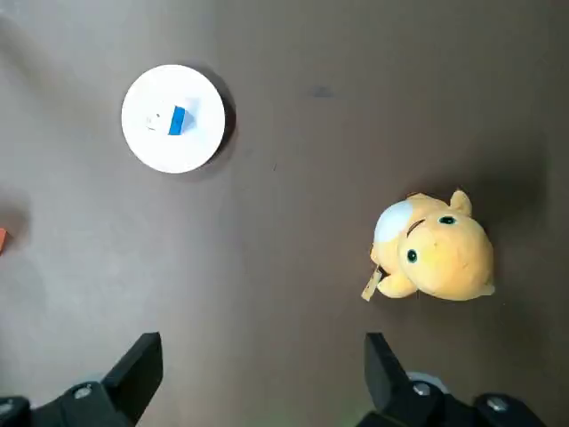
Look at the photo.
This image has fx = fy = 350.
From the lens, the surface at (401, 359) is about 64.1 cm away.
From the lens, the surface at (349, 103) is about 59.3 cm away.
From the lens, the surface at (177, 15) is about 59.1 cm away.
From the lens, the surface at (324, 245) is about 62.4 cm away.
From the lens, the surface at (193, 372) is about 66.8 cm away.
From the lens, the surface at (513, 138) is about 58.6 cm away.
